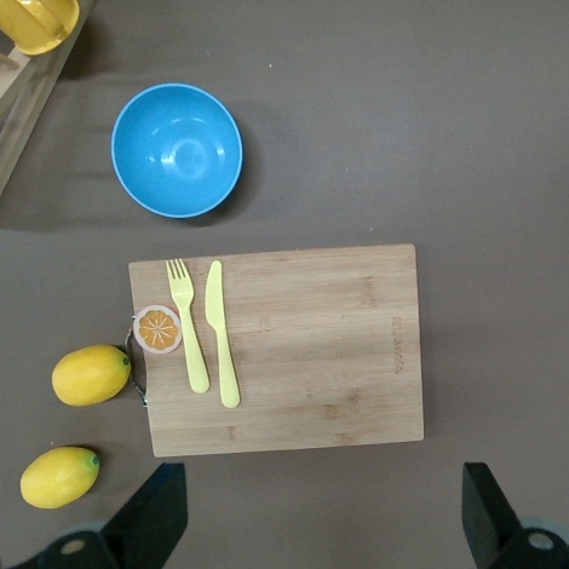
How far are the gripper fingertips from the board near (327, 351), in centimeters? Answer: Around 39.0 centimeters, I'd say.
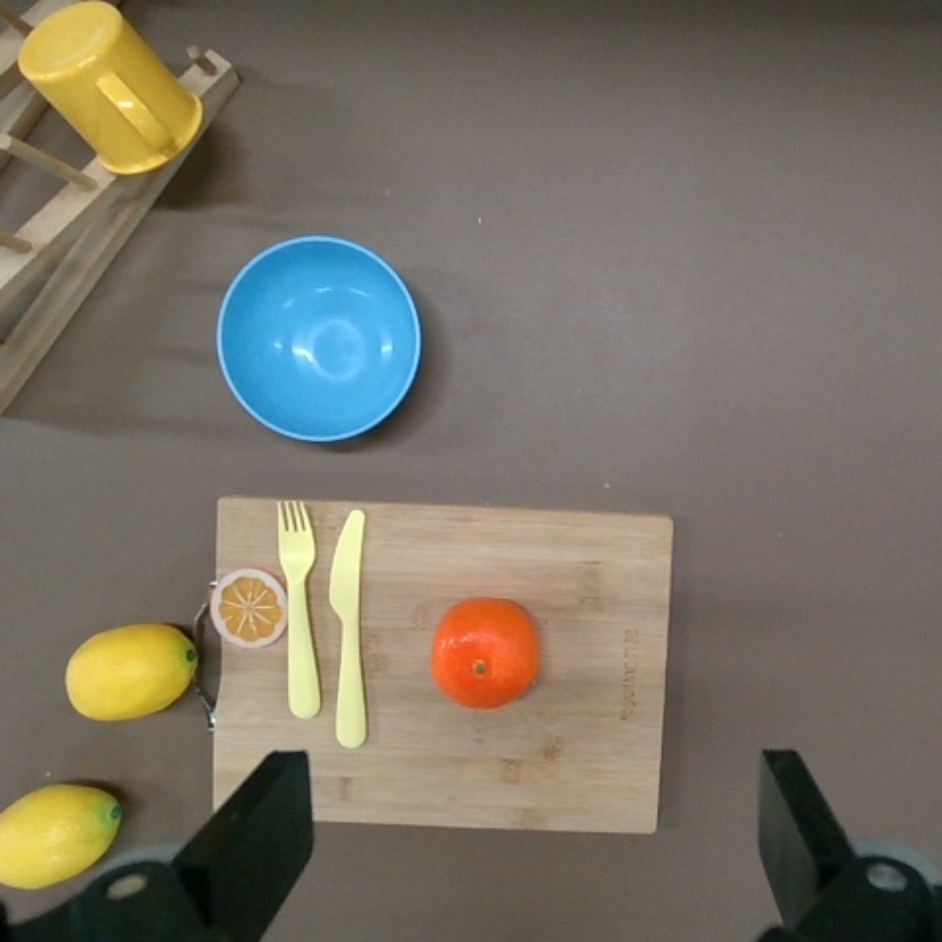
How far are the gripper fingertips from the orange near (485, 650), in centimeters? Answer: Around 34.2 centimeters, I'd say.
